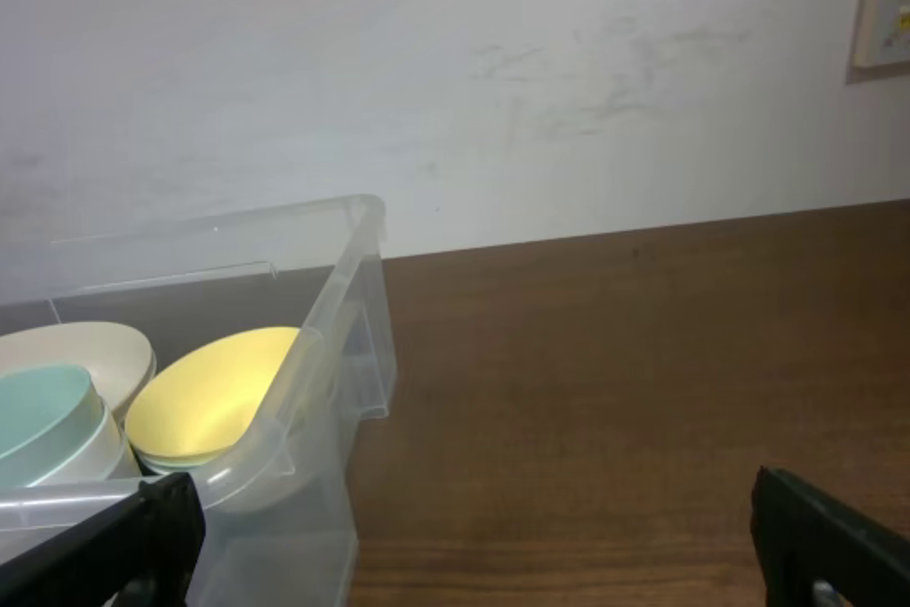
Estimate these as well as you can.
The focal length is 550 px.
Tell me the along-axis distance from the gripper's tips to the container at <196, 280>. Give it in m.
around 0.320 meters
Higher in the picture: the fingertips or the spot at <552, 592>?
the fingertips
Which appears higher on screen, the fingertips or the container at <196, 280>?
the container at <196, 280>
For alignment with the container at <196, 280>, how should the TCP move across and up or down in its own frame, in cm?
21.1 centimeters to the left, 9.0 centimeters down
